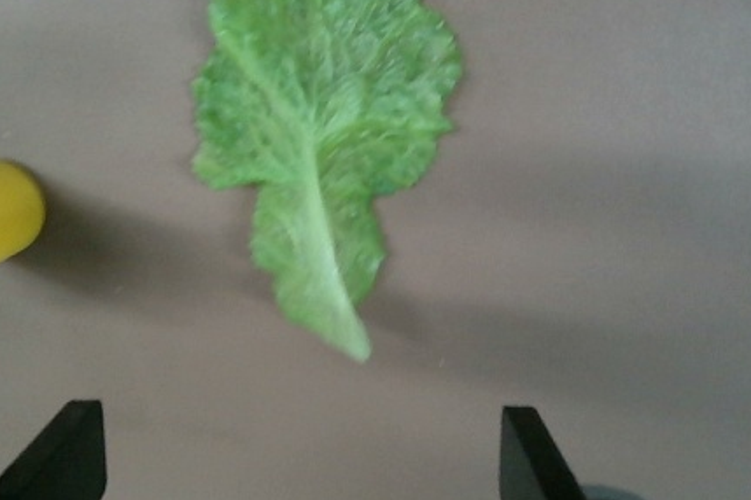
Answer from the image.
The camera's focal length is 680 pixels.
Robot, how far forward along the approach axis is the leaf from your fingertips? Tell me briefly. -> 140 millimeters forward.
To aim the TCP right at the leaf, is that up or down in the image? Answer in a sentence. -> Shift up.
